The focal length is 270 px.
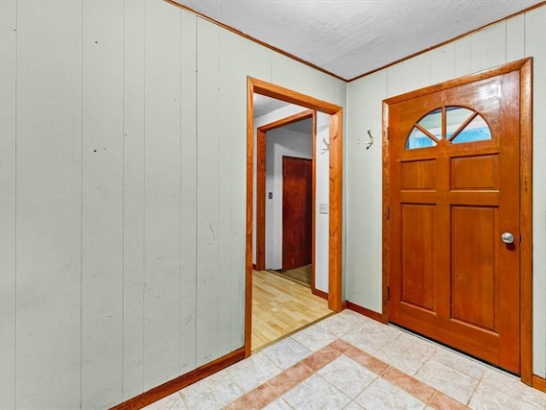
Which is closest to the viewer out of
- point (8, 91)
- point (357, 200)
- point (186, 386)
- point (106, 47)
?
point (8, 91)

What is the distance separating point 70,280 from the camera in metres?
1.37

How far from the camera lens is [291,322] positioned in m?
2.55

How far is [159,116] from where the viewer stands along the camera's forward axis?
1.62 meters

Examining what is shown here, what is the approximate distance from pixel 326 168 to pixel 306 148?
5.99 feet

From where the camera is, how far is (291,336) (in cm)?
228

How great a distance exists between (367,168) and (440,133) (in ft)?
2.25

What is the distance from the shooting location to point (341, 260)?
2.74 m

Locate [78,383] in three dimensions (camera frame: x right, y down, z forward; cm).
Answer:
(-98, 90, 139)

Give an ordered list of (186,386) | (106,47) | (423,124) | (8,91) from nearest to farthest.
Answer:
(8,91) → (106,47) → (186,386) → (423,124)

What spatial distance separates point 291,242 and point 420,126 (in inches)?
109

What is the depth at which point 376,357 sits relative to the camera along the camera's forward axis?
6.40ft

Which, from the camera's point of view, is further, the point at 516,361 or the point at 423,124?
the point at 423,124

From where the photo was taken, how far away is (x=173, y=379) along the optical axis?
1679 mm

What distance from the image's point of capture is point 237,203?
1971 mm

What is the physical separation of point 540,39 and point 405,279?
189 cm

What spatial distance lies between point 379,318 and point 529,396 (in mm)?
1082

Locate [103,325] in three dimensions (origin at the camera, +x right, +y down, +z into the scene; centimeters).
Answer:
(-89, 64, 146)

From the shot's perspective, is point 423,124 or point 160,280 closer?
point 160,280

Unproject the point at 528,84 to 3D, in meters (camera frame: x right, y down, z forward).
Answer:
(1.62, -0.76, 1.63)

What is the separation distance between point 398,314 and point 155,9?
2880 millimetres

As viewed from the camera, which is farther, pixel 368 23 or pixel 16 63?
pixel 368 23

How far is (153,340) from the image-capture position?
161 cm
